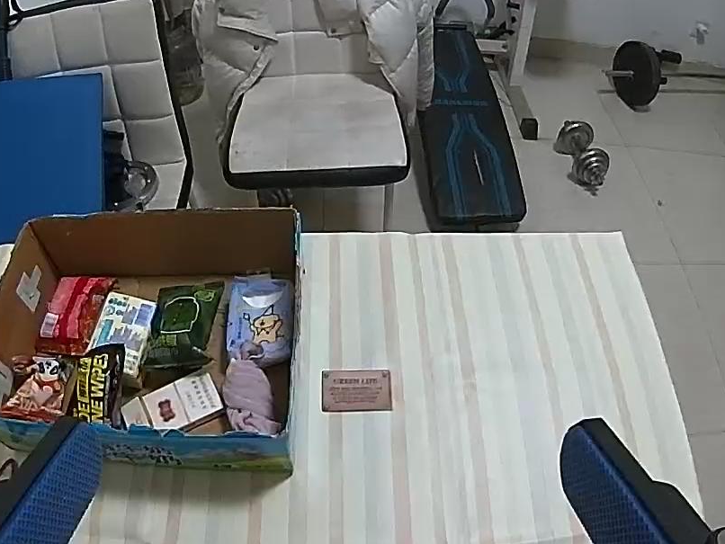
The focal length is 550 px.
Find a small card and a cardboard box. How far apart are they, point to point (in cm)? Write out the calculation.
Small card: pixel (344, 389), depth ≈ 58.0 cm
Cardboard box: pixel (170, 247), depth ≈ 62.5 cm
Difference across the image ≈ 25.3 cm
Depth difference = 62.5 − 58.0 = 4.5 cm
Total distance = √(difference across the image² + depth difference²) = √(25.3² + 4.5²) = 25.7 cm
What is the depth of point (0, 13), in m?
0.980
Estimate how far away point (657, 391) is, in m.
0.557
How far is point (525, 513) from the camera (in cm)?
48.8
